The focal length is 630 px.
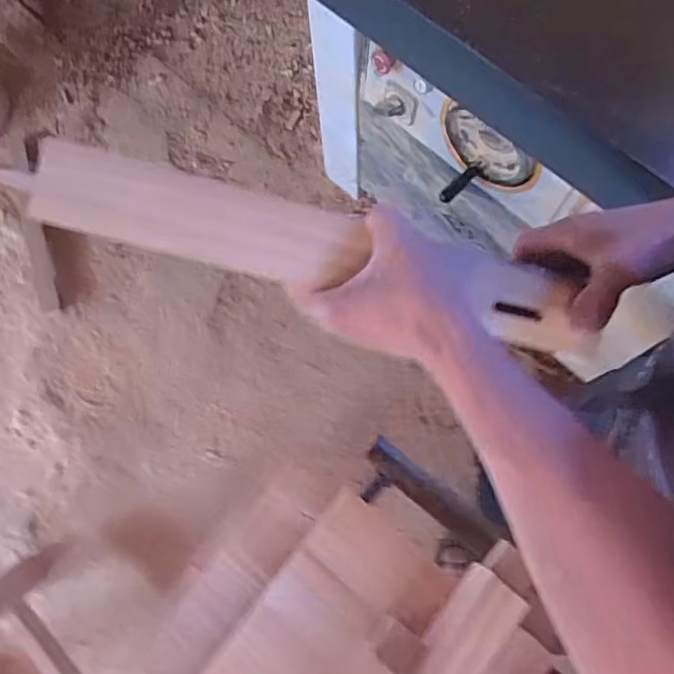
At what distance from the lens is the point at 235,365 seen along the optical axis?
1.377 m

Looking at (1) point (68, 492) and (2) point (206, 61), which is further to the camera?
(2) point (206, 61)

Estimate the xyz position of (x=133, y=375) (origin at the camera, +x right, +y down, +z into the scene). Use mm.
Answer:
(-442, 78, 1380)

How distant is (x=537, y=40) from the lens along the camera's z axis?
0.668m

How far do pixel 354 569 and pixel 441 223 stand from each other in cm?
75.8

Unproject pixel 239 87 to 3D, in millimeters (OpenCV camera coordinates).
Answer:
(-251, -641, 1537)

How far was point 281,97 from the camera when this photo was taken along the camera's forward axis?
1528mm

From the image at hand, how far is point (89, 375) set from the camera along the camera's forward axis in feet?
4.517

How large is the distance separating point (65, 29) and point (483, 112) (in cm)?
131.9

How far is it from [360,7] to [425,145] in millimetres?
324

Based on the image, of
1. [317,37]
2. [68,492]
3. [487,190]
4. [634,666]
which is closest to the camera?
[634,666]

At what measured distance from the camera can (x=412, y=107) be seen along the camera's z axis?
0.964 m

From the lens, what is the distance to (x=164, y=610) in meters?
1.253

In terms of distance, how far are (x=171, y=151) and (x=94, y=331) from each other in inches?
18.44

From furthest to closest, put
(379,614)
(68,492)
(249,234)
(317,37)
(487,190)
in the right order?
1. (68,492)
2. (317,37)
3. (487,190)
4. (379,614)
5. (249,234)

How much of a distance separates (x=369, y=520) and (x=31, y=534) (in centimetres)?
95.2

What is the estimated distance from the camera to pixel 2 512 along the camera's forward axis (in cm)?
131.9

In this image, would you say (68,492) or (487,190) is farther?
(68,492)

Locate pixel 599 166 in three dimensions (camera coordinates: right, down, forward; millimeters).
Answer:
(277, -182, 653)

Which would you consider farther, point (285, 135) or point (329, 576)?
point (285, 135)

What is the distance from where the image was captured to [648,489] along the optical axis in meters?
0.352

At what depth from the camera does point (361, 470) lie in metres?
1.303

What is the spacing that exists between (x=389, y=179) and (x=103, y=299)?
0.688 m
